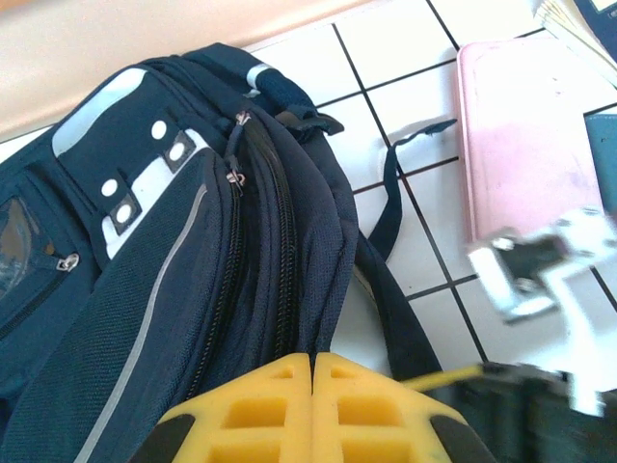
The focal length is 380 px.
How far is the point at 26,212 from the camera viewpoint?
1.010ft

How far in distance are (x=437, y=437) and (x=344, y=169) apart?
29.7 centimetres

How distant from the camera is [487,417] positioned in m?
0.133

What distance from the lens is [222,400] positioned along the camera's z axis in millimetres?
69

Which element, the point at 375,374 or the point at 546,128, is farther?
the point at 546,128

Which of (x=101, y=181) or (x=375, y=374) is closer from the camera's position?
(x=375, y=374)

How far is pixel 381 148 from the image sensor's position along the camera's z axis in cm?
34.2

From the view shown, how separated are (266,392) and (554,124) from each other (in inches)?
12.51

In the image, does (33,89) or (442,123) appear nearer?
(442,123)

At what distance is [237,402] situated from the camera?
0.231ft

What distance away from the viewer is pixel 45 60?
1.260 ft

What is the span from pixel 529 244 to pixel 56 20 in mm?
435

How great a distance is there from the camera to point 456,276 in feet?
0.959

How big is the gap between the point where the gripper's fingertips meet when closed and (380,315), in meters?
0.193

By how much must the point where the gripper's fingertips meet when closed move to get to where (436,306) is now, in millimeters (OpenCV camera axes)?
(96, 21, 194)

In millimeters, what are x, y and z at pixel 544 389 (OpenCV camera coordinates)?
(81, 53, 128)

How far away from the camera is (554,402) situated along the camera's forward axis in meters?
0.124

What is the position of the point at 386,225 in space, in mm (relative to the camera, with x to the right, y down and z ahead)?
(65, -7, 314)

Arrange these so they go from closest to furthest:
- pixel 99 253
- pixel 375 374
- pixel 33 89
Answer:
1. pixel 375 374
2. pixel 99 253
3. pixel 33 89

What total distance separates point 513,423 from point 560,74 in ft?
1.085

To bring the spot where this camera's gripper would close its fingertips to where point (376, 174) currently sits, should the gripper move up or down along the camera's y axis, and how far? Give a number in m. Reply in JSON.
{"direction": "up", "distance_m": 0.086}

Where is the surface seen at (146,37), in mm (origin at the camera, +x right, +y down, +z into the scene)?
(-166, -203, 391)

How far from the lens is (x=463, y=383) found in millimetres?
139

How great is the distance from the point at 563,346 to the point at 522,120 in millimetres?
172

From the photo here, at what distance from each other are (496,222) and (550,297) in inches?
5.25

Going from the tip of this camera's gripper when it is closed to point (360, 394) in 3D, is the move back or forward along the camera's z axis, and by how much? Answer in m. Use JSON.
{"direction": "back", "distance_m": 0.022}

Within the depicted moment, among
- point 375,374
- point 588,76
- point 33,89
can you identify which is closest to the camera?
point 375,374
